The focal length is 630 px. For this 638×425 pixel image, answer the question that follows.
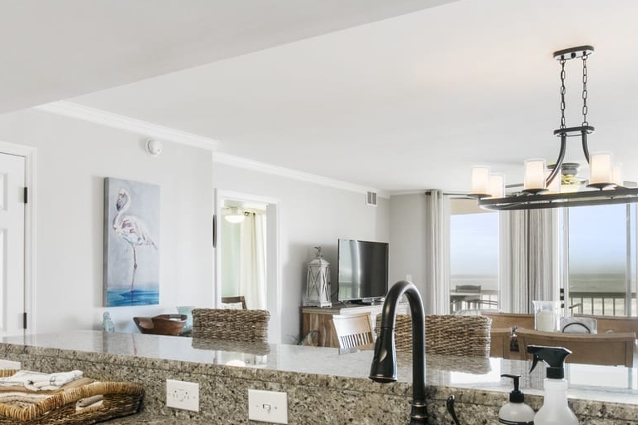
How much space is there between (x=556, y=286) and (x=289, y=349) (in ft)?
23.3

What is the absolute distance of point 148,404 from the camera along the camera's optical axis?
178 centimetres

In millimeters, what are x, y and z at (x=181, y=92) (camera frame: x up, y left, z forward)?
(720, 852, 3974)

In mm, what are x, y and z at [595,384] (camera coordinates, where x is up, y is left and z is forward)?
(-378, -602, 1325)

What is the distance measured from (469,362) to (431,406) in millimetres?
585

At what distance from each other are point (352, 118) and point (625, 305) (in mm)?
5267

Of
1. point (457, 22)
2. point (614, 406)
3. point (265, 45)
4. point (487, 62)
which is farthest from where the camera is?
point (487, 62)

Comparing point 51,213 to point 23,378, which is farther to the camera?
point 51,213

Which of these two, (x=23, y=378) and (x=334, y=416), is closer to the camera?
(x=334, y=416)

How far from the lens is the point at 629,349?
3.02 meters

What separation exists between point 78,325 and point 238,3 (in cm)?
281

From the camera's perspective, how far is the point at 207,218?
203 inches

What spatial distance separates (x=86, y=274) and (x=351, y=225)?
440cm

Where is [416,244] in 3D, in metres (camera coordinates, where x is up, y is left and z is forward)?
(-0.48, -1.35, 8.67)

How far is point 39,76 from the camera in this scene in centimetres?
267

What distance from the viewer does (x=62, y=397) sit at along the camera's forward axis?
62.9 inches

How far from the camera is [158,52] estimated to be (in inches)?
95.8

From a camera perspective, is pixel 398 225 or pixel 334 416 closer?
pixel 334 416

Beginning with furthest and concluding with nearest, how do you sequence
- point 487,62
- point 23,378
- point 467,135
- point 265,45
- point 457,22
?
1. point 467,135
2. point 487,62
3. point 457,22
4. point 265,45
5. point 23,378

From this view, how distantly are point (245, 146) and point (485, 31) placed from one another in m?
2.93

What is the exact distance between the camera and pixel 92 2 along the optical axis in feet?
6.48

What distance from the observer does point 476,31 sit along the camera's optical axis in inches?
121

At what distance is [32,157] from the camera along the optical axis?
386cm
